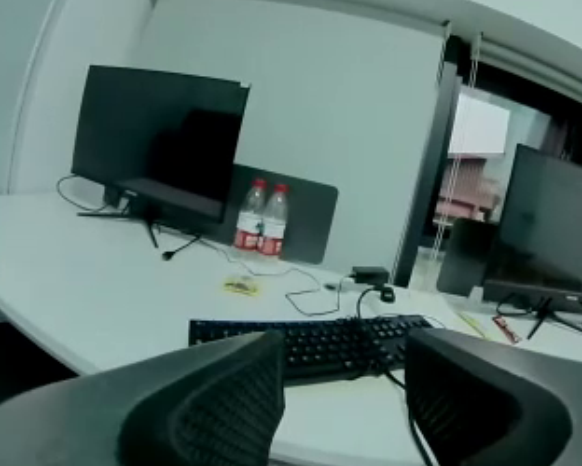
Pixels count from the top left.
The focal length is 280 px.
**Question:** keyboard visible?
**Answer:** yep

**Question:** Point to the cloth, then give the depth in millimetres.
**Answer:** not found

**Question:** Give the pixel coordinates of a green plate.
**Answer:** no green plate visible

